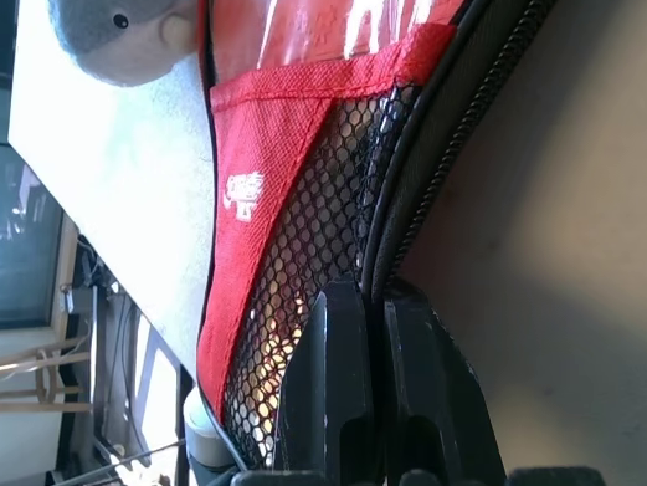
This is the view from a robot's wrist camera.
[request] Report the point-to-point distance between the surface at (x=409, y=106) and the surface at (x=463, y=203).
(a) 0.6 in
(b) 1.8 in
(c) 1.0 in
[reply] b
[request] the camera and the surface at (x=409, y=106) more than 1.8 in apart?
(a) No
(b) Yes
[reply] b
[request] Please compare the surface at (x=501, y=393) and the surface at (x=405, y=113) and say which is nearer to the camera.
(a) the surface at (x=405, y=113)
(b) the surface at (x=501, y=393)
[reply] a
[request] Does the surface at (x=164, y=119) appear closer to the camera than the surface at (x=411, y=87) in this picture?
(a) Yes
(b) No
[reply] b
[request] Give the 3D distance separating the surface at (x=164, y=119) and the surface at (x=405, y=113).
(a) 6.3 in
(b) 4.1 in
(c) 9.6 in
[reply] c
[request] Which sits in front relative to the camera, the surface at (x=463, y=203) or the surface at (x=405, y=425)?
(a) the surface at (x=463, y=203)
(b) the surface at (x=405, y=425)
[reply] b
